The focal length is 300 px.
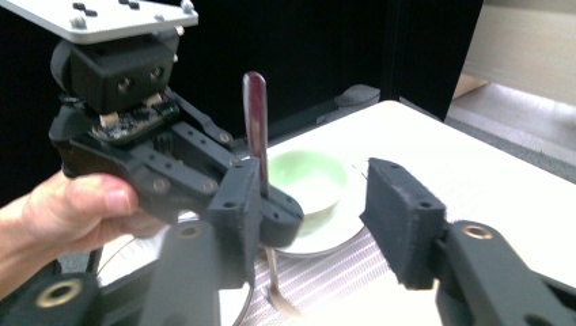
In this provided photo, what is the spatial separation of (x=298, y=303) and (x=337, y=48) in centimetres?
149.7

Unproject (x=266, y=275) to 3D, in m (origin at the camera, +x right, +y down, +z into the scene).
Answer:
(-0.023, 0.132, 0.347)

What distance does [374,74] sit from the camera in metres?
1.716

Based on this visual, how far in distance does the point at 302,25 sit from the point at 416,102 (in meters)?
0.711

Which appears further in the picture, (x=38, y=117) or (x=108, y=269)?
(x=38, y=117)

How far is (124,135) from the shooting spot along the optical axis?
151 millimetres

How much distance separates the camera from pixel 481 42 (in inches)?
57.49

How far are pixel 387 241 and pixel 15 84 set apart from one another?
1.268 metres

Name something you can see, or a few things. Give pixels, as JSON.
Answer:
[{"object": "red handle", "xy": [254, 128]}]

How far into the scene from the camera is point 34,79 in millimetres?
957

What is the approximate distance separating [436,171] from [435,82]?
1125 mm

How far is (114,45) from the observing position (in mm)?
142

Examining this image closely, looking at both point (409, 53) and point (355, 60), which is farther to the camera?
point (355, 60)

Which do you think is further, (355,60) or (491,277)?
(355,60)

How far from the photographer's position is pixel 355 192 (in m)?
0.408

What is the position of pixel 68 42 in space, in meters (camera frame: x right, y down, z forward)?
(-0.096, -0.053, 0.129)

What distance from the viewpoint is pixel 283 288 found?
0.331 m

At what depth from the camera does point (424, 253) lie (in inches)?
2.89
